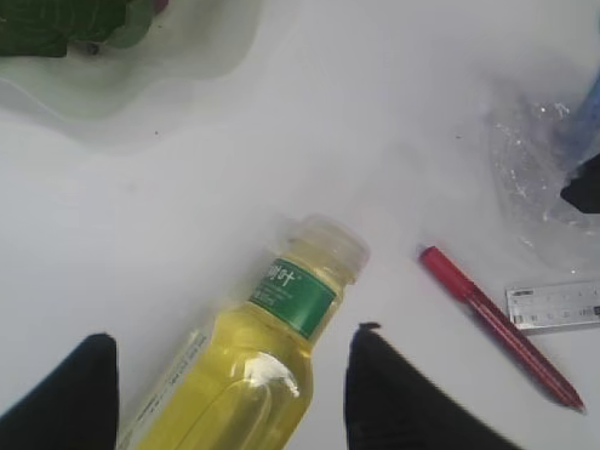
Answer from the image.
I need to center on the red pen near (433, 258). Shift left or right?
right
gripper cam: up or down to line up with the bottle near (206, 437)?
down
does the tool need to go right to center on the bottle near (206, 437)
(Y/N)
N
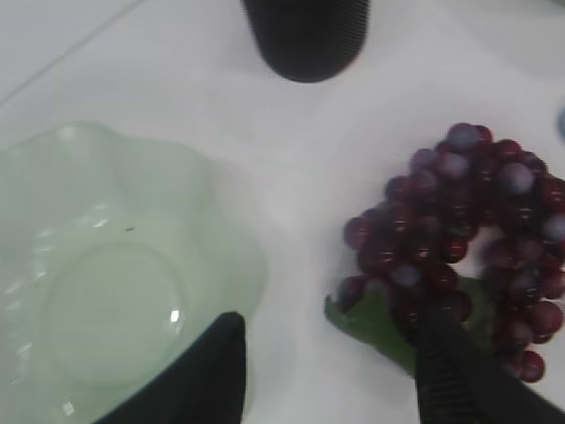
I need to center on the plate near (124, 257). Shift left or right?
left
